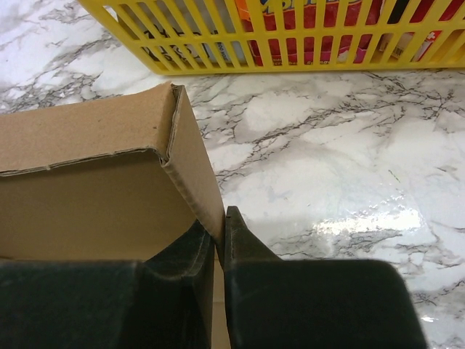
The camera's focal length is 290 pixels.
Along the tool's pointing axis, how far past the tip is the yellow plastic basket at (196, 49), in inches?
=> 6.7 inches
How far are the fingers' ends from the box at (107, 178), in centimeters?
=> 5.9 centimeters
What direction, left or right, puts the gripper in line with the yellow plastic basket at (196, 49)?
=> Left
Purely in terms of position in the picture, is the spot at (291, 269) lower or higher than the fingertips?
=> Lower
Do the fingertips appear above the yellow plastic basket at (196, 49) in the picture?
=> No
